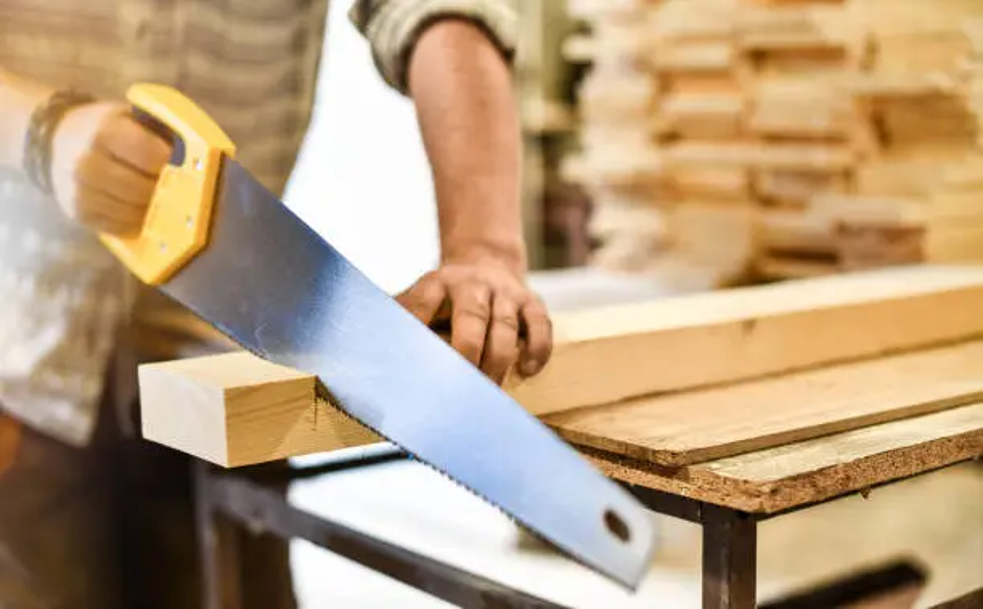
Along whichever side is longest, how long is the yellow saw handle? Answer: 0.4 feet
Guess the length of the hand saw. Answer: 1.6 feet
